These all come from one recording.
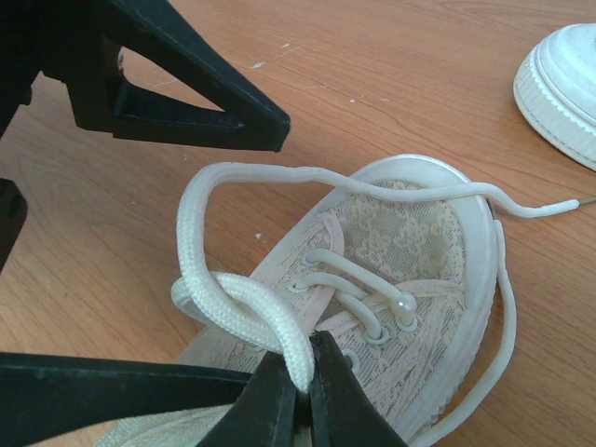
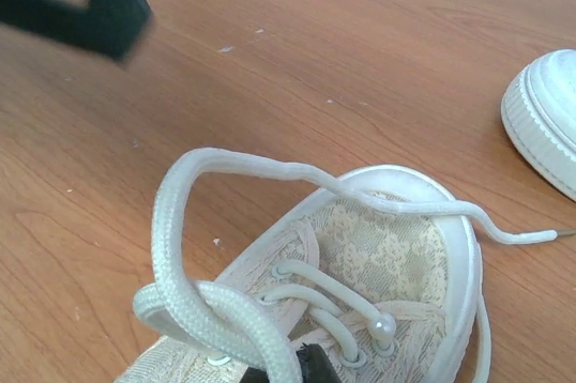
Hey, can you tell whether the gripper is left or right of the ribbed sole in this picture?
left
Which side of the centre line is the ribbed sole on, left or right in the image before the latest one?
right
